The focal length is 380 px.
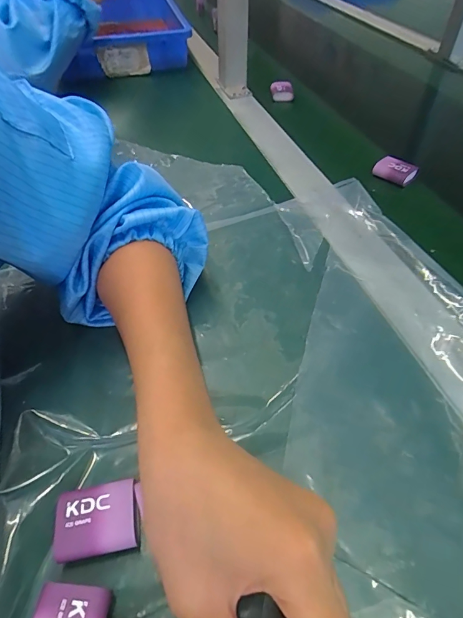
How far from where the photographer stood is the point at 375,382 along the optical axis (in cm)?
26.7

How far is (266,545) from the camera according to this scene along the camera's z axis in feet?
0.459

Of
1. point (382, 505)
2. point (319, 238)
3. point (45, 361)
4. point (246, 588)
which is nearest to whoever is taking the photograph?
point (246, 588)

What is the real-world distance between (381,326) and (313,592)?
0.211 m

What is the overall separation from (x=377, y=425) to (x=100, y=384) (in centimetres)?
19.2

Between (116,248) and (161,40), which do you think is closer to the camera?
(116,248)

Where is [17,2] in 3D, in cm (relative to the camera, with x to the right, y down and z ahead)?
(-28.5, -40.9, 50.9)

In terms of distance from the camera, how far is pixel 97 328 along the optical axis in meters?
0.316

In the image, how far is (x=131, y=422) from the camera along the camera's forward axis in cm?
25.0

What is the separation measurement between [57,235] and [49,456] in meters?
0.134

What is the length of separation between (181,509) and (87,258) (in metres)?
0.182

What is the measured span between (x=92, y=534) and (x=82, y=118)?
10.16 inches

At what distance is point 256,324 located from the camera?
0.308m

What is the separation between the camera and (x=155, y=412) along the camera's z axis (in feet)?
0.615

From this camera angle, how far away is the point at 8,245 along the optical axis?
218 mm

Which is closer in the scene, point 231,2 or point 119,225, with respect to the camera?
point 119,225

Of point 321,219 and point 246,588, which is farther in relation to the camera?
point 321,219

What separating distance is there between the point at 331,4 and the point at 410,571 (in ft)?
4.576

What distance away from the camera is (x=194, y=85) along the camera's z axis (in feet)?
2.227

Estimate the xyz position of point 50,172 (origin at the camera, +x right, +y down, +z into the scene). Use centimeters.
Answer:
(-10.5, -7.9, 22.1)

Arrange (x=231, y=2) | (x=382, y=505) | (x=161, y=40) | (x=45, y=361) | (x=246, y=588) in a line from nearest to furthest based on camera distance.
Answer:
(x=246, y=588)
(x=382, y=505)
(x=45, y=361)
(x=231, y=2)
(x=161, y=40)

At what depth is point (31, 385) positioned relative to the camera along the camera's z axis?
0.870 ft

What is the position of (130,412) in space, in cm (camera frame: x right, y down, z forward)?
(-6.8, 6.9, 25.7)
